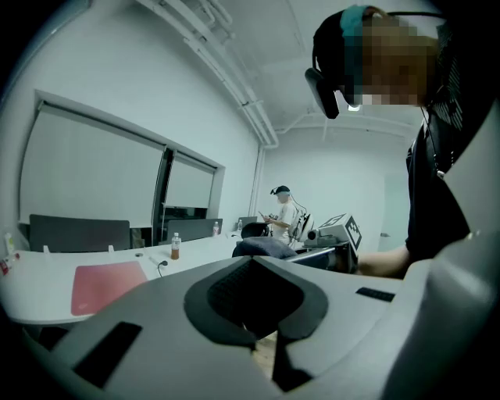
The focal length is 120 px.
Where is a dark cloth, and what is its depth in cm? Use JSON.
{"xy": [252, 246], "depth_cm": 16.1}
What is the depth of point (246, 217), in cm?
209.9
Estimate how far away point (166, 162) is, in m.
1.090
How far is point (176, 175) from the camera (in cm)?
121.9
